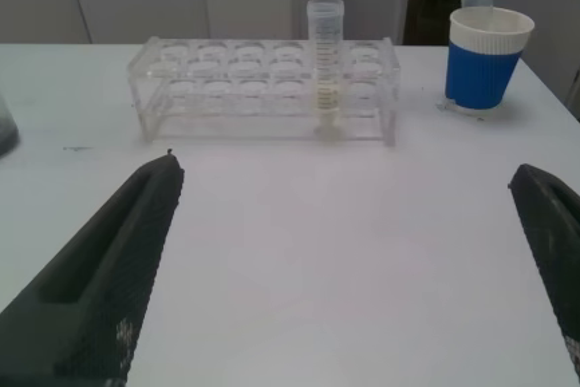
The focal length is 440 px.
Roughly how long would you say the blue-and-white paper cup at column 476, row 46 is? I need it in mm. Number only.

100

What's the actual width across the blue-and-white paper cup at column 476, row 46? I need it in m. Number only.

0.062

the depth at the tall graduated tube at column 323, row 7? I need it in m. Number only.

0.358

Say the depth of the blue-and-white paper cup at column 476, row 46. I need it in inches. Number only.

16.0

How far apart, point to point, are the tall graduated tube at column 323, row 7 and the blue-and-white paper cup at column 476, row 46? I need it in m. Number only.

0.154

